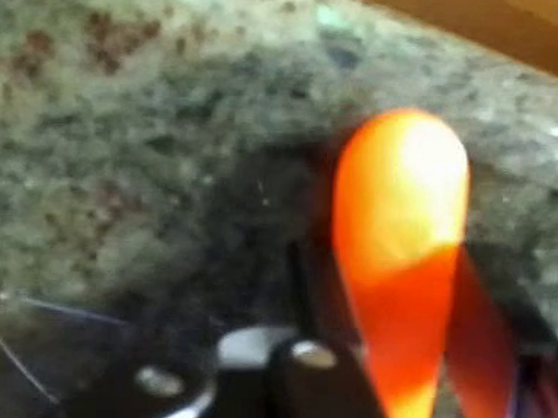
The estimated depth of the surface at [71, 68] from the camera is 16 cm.
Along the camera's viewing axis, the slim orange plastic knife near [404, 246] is 16 cm out.
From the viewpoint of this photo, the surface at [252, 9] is 17 cm away.
